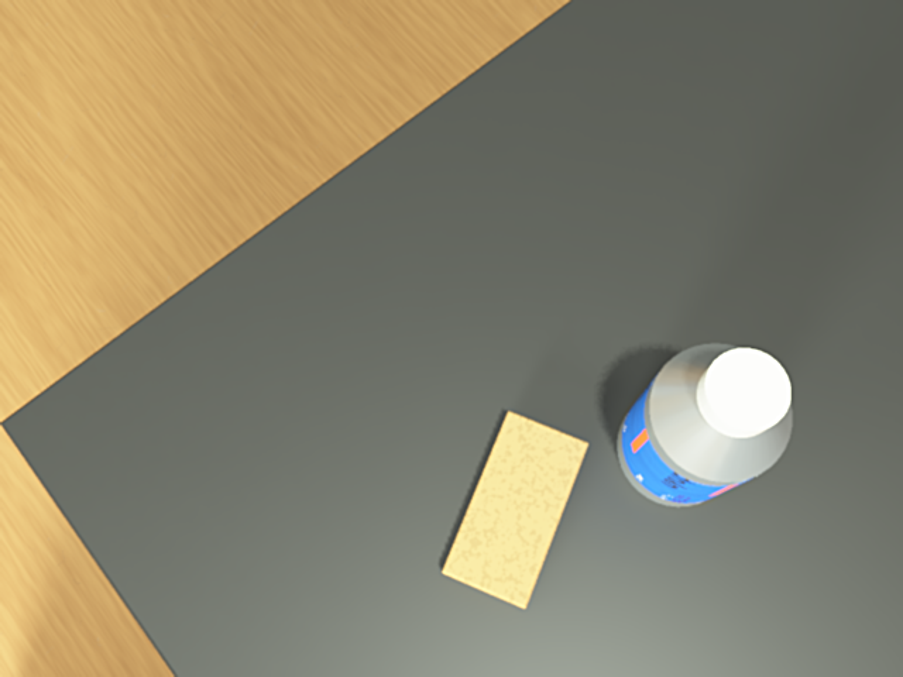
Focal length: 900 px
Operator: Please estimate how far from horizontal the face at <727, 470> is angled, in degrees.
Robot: 58
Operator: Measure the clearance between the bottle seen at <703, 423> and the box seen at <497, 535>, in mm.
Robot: 16
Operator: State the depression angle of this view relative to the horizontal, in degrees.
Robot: 73
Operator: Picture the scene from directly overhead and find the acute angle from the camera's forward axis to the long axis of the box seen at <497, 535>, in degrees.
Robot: 27
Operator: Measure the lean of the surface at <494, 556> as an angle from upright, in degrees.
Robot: 90
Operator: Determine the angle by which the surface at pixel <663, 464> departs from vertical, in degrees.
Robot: 0
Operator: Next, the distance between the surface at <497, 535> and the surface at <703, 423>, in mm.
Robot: 117
